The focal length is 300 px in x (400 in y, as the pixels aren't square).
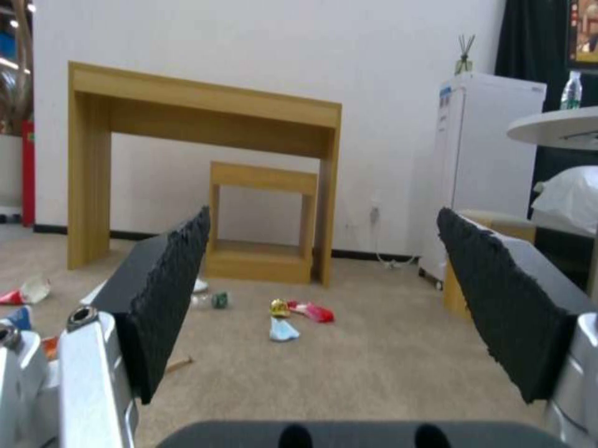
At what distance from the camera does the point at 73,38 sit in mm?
1944

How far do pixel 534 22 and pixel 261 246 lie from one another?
250.3cm

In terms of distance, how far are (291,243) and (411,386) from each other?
1.383 metres

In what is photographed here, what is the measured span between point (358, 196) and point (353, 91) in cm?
58.6

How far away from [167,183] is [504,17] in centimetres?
273.3

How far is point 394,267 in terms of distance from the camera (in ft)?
7.385

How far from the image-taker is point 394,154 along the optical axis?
7.617 feet

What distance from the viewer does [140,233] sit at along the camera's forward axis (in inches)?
82.93

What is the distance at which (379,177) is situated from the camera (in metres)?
2.320

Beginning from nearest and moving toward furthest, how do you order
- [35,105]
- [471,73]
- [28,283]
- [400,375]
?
[400,375]
[28,283]
[471,73]
[35,105]

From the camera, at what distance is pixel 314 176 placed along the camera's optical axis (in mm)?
1650

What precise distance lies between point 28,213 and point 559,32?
4088mm

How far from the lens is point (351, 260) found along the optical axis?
229.4 cm

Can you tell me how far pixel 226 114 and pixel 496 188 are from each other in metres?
1.645

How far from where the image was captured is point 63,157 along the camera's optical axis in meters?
1.989

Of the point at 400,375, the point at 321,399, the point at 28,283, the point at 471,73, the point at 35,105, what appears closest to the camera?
the point at 321,399

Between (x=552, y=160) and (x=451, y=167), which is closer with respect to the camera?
(x=451, y=167)

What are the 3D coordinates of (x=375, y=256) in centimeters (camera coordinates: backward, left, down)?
(-236.3, -60.8, 20.3)

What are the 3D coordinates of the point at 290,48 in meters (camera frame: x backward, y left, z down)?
(-2.142, 0.052, -0.932)

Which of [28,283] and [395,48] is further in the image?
[395,48]

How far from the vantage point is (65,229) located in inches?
79.72

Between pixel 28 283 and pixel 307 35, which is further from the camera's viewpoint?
pixel 307 35

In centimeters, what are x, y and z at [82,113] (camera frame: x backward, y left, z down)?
(-148.5, 106.6, -40.4)
